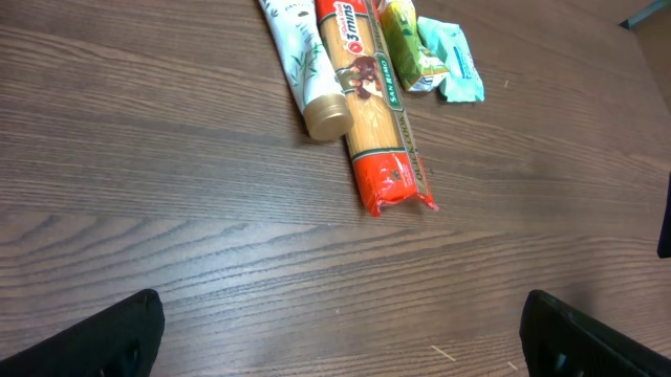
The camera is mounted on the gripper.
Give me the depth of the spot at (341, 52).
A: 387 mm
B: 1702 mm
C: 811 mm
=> A
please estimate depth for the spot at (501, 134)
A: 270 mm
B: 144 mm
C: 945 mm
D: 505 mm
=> D
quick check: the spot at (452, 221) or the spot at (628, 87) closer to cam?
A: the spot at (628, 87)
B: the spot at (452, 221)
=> B
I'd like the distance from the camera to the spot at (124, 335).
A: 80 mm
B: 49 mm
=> A
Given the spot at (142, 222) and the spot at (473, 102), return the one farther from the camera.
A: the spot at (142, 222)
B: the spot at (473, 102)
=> B
